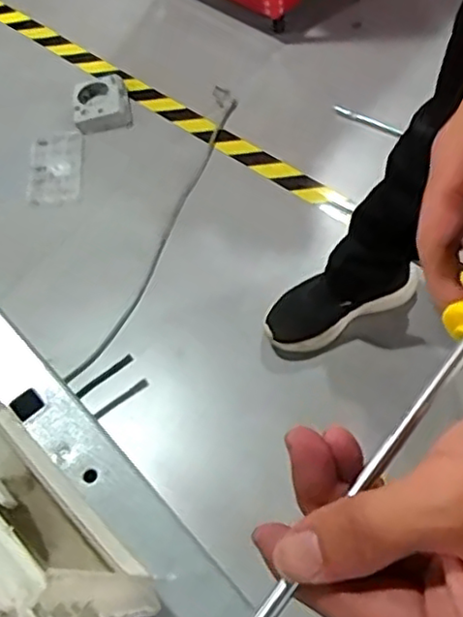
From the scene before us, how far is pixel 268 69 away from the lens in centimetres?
132.1

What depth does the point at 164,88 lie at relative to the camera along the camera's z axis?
1.329 meters

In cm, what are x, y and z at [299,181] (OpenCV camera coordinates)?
(12.8, -23.8, 118.9)

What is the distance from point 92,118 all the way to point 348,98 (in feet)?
1.745

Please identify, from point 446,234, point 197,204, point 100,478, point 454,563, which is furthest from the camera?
point 197,204

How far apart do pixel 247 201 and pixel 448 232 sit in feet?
3.037

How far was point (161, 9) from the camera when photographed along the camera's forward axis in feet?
4.823

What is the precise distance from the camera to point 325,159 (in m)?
1.281

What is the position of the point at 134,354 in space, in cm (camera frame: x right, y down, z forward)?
(-15.4, 7.1, 103.9)

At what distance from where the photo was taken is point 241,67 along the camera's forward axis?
1321 millimetres

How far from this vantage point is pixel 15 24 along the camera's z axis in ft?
4.747

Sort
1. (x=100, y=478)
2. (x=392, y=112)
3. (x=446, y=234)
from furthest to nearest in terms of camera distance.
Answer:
(x=392, y=112), (x=446, y=234), (x=100, y=478)

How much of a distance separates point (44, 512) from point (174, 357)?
82.4cm

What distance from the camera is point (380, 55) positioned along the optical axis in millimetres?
1351

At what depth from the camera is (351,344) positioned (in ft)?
3.366

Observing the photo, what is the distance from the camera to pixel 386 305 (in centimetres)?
103.2

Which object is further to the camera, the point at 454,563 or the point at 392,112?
the point at 392,112

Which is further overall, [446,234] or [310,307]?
[310,307]

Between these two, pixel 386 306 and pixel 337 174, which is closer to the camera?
pixel 386 306

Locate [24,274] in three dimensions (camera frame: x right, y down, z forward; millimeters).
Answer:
(-355, -60, 1116)

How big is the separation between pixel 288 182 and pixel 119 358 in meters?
0.450

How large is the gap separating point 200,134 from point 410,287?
0.503 m

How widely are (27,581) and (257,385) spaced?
897mm
